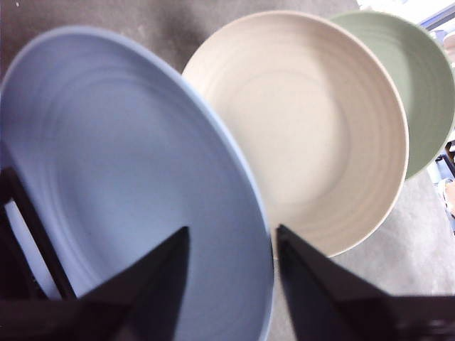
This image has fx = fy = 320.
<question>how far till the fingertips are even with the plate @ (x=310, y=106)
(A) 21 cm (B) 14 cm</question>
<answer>B</answer>
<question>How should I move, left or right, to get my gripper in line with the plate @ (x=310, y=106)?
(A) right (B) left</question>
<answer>A</answer>
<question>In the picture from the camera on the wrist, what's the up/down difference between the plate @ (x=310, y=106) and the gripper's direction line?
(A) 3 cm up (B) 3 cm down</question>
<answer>A</answer>
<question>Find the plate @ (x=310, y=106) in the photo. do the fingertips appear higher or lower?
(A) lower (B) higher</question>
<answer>A</answer>
